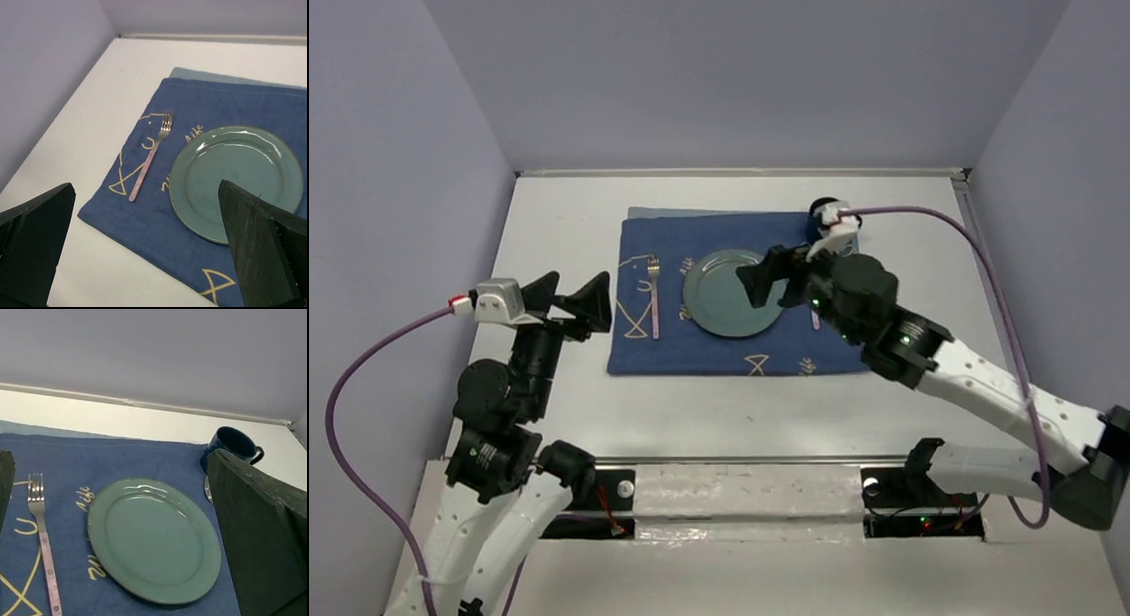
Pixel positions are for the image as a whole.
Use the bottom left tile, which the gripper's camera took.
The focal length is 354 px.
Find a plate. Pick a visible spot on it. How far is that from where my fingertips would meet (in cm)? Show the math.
Where the fingertips would meet: pixel (110, 455), depth ≈ 14.9 cm
Plate: pixel (154, 540), depth ≈ 54.7 cm
Ahead = object depth − fingertip depth = 54.7 − 14.9 = 39.8 cm
Right of the fingertips ≈ 5.3 cm
Down from the fingertips ≈ 17.5 cm
Total distance = √(ahead² + right² + down²) = √(39.8² + 5.3² + 17.5²) = 43.8 cm
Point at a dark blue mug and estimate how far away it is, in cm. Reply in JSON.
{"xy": [234, 445], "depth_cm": 74.2}
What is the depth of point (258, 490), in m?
0.10
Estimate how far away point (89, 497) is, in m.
0.57
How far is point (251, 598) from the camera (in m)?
0.10
